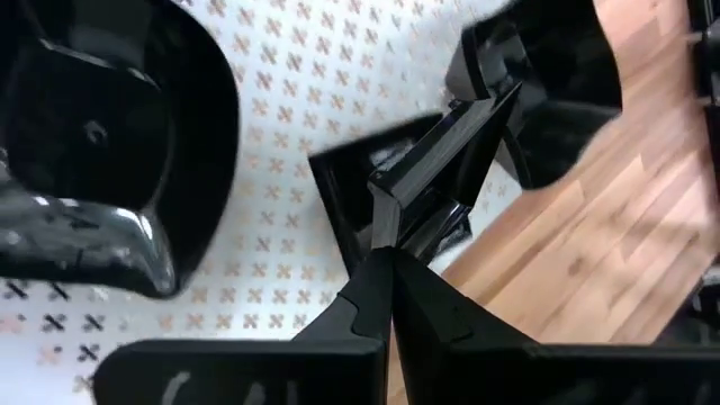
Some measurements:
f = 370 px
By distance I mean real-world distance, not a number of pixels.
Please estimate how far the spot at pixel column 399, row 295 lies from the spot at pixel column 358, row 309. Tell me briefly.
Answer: Around 22 mm.
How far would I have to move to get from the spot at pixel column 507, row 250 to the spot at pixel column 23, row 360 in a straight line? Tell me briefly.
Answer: ~417 mm
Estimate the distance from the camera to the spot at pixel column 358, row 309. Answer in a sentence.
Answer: It's roughly 69 mm from the lens.
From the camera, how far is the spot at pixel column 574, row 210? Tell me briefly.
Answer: Approximately 479 mm.
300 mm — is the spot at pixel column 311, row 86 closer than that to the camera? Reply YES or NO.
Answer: YES.
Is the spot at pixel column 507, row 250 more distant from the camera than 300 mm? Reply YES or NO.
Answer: YES.
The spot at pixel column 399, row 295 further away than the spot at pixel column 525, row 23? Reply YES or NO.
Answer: NO.
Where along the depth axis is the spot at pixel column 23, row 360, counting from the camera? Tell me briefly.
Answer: Approximately 123 mm.
